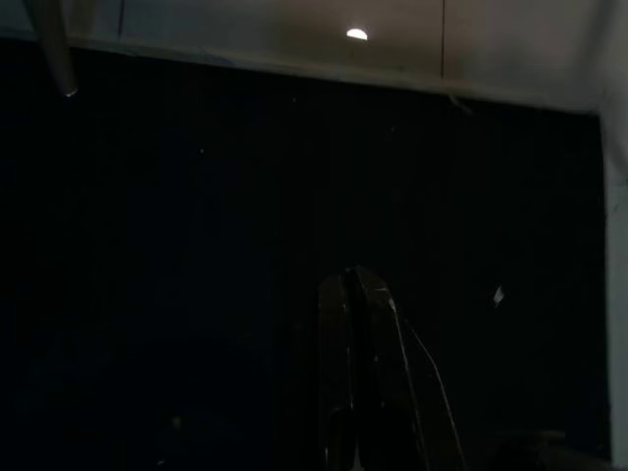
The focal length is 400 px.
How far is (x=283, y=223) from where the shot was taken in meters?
0.699

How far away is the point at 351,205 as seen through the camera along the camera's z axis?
0.728 m

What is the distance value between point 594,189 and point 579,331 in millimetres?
295

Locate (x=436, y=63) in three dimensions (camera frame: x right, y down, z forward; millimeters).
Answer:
(232, -342, 791)

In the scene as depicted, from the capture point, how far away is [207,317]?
0.659 metres

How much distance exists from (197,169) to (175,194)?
5.7 centimetres

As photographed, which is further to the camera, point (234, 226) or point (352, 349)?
point (234, 226)

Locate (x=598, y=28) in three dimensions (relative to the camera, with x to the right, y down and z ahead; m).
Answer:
(0.605, -0.451, 0.871)

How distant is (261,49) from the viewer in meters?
0.720

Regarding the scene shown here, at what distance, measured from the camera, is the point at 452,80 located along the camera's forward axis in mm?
796

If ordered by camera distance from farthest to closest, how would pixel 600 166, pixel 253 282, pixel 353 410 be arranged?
pixel 600 166 > pixel 253 282 > pixel 353 410

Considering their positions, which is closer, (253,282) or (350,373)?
(350,373)

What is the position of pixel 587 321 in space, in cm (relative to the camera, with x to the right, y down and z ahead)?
(54.0, 17.1, 80.7)

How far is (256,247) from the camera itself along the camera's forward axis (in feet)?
2.248

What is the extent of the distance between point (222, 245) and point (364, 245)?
249 mm

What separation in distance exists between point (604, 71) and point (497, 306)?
573 millimetres

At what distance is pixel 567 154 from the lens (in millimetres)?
836

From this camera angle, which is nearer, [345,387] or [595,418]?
[345,387]

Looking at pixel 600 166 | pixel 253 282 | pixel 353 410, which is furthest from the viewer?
pixel 600 166

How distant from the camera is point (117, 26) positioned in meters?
0.673

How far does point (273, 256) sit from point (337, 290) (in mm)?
604

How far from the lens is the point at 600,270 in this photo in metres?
0.824

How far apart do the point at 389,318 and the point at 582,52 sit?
1039mm
